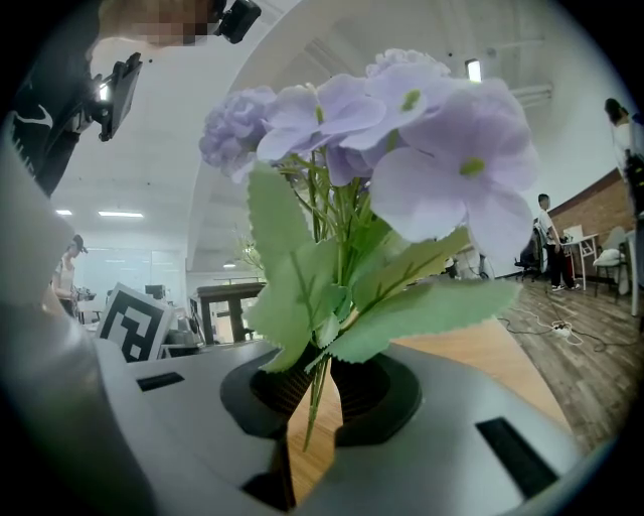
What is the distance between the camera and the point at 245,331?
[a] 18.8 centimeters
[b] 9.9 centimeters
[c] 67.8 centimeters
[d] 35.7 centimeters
c
